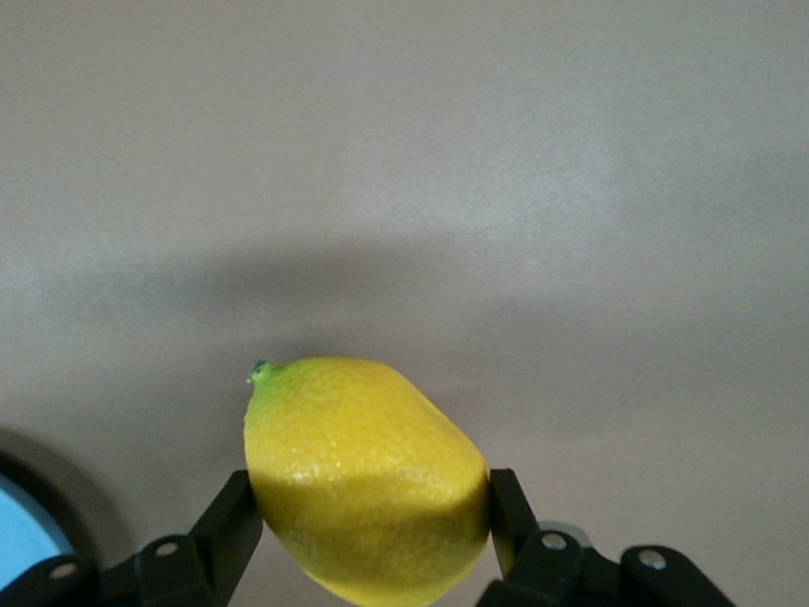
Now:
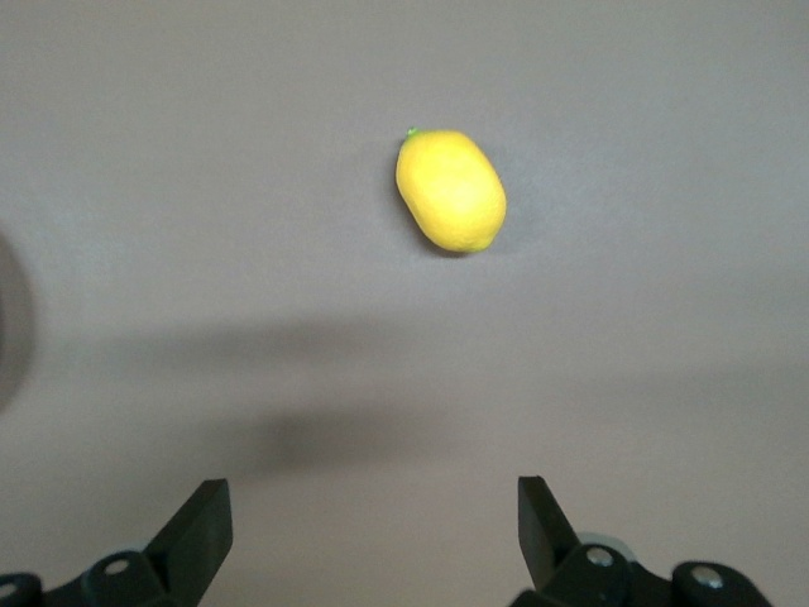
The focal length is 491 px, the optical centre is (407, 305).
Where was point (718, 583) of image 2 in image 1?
on the gripper
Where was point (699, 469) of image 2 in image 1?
out of view
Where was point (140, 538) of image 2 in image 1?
out of view
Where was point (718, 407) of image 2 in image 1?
out of view
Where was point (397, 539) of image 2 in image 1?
out of view
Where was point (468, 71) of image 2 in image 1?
[692, 223]
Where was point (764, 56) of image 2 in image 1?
out of view
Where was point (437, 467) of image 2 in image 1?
out of view
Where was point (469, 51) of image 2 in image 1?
[694, 195]
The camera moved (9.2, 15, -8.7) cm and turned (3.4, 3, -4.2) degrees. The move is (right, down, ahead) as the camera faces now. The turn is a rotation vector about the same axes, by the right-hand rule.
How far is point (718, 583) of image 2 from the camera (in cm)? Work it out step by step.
Match in image 1: it moves with the camera, so can't triangulate
Depth ~ 9.2 cm
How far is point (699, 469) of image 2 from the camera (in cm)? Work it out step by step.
Match in image 1: out of view, so can't triangulate
Depth ~ 37.5 cm
